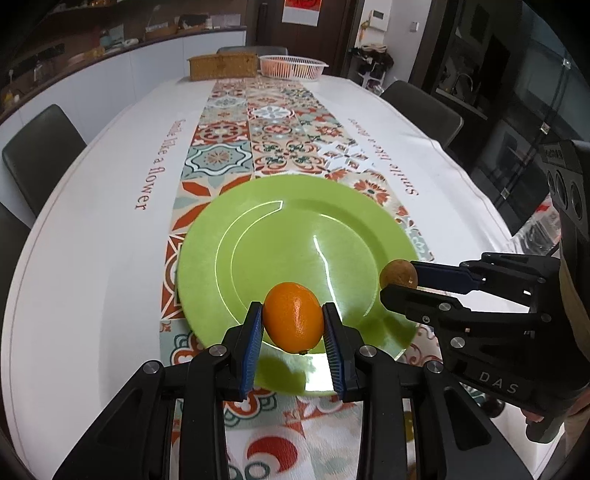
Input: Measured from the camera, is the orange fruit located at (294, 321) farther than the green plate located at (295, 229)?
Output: No
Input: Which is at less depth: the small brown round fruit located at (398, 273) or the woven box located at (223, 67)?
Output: The small brown round fruit
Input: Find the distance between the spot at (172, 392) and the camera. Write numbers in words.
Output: Six centimetres
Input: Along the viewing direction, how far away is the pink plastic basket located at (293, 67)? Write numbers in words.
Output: Sixty-one centimetres
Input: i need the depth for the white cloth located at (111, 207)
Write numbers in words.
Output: Twenty-two centimetres
